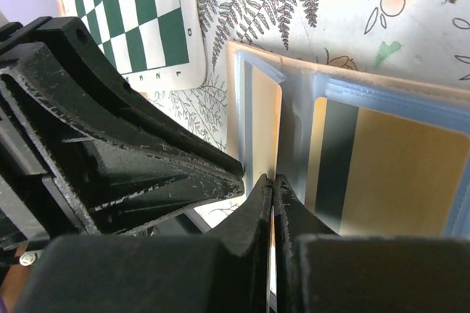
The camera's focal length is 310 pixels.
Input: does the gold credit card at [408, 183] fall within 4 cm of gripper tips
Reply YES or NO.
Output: NO.
